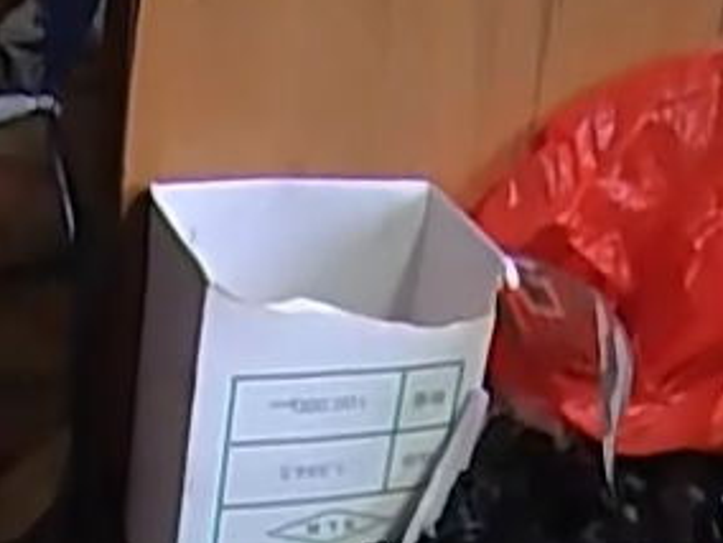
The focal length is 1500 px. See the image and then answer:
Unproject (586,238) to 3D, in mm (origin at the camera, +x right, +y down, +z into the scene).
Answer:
(92, -14, 610)

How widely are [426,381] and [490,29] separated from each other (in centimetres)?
15.7

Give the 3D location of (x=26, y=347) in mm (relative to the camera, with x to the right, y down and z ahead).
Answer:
(-229, 52, 1030)

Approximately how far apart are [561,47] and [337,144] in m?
0.106

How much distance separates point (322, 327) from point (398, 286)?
0.089m

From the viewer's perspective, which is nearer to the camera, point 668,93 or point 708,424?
point 708,424

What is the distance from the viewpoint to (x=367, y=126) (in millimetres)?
639

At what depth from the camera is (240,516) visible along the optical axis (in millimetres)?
558

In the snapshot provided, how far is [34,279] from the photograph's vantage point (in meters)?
1.014

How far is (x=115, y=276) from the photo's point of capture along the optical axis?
3.297 ft

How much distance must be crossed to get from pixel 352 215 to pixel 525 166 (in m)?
0.078

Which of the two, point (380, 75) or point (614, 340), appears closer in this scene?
point (614, 340)

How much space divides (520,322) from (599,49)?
0.131m

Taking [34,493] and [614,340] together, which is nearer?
[614,340]

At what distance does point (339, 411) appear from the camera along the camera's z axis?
0.555 m

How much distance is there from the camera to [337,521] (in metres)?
0.573

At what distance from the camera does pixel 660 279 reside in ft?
2.017

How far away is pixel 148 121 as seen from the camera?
0.620 m

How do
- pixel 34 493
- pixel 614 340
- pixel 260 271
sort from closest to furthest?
pixel 614 340, pixel 260 271, pixel 34 493

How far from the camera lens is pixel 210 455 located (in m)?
0.544

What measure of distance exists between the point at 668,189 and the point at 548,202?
0.051 m

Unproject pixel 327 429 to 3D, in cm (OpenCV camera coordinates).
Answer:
(-1.3, 5.8, 55.6)

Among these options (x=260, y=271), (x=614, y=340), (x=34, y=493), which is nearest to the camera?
(x=614, y=340)
